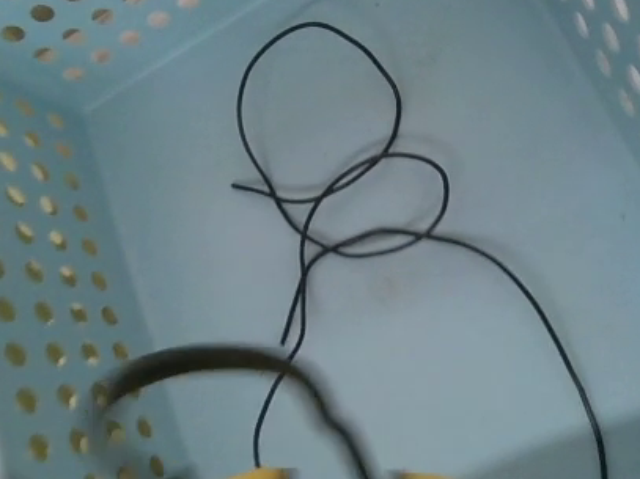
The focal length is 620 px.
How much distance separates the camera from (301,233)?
23.4cm

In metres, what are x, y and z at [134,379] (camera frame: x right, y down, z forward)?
(-0.069, 0.053, 0.232)

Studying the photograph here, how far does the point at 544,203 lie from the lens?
206 mm

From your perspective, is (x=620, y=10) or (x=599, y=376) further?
(x=599, y=376)

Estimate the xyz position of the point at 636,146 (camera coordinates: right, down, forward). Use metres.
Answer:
(0.097, -0.028, 0.187)

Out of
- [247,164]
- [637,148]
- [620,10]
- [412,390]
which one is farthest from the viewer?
[247,164]

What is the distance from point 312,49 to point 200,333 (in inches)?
4.70

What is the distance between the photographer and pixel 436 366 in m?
0.209

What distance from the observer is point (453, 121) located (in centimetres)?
22.2

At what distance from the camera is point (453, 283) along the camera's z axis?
21.2cm

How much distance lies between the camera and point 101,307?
0.777 ft

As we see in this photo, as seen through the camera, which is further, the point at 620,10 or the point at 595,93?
the point at 595,93

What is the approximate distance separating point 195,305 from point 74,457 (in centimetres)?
7.4

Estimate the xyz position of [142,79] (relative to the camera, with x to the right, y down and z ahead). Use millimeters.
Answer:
(-77, -69, 273)

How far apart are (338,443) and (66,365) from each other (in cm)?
9.6

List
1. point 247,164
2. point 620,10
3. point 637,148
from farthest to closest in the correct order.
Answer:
point 247,164, point 637,148, point 620,10

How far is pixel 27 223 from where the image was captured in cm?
22.3

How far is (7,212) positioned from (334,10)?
0.142m

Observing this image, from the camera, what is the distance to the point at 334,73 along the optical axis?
24.1cm

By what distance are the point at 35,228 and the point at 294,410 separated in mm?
114

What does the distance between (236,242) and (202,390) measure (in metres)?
0.059

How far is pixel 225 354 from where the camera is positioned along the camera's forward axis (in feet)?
0.779

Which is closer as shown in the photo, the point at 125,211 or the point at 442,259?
the point at 442,259
